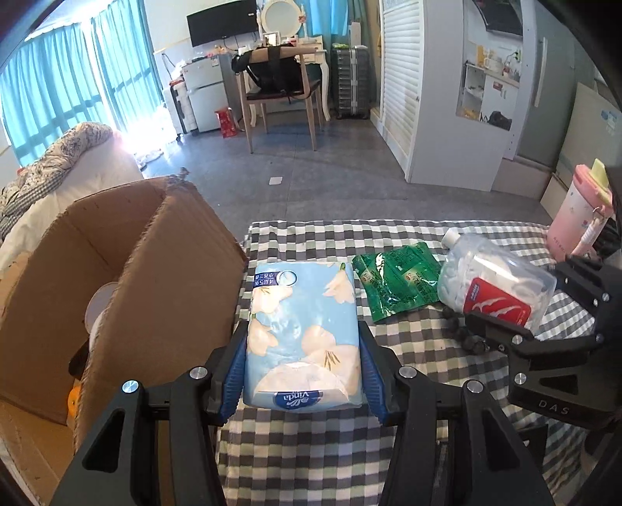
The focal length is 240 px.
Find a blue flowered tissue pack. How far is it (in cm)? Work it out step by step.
Position in the image: (303, 331)
Opposite edges: (247, 337), (359, 337)
Apparent span = 359 - 247 = 112 px
Actual span ≈ 4.9 cm
Depth = focal length × actual span / apparent span = 240 × 4.9 / 112 = 10.5 cm
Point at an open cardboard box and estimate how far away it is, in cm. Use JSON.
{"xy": [156, 273], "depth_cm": 12.7}
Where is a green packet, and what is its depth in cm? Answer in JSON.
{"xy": [397, 284], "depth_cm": 19.7}
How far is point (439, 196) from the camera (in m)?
1.10
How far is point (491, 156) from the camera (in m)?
0.93
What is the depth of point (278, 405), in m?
0.08
